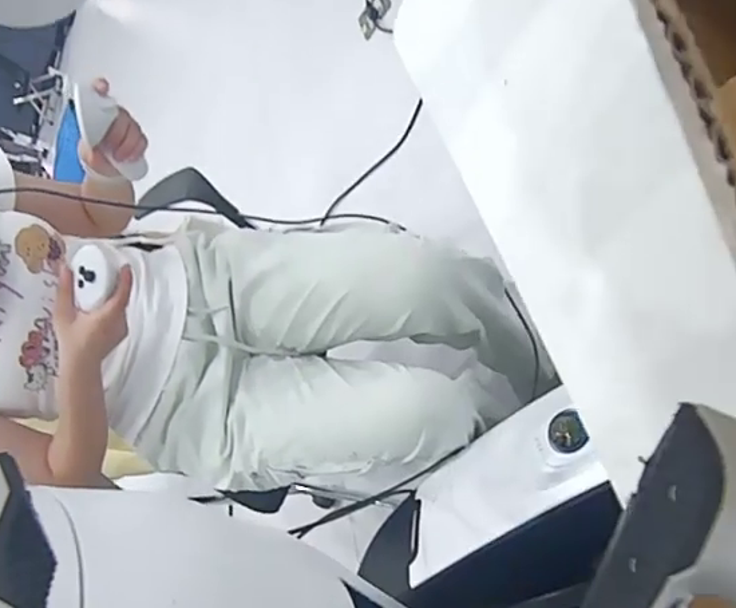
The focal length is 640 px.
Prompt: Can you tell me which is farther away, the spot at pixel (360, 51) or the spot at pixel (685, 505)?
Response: The spot at pixel (360, 51).

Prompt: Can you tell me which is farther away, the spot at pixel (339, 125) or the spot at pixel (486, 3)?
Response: The spot at pixel (339, 125).

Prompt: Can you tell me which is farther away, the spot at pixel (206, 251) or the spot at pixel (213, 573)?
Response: The spot at pixel (206, 251).

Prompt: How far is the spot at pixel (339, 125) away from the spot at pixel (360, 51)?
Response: Around 8.4 inches.

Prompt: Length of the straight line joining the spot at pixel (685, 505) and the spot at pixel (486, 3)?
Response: Around 21.2 inches.

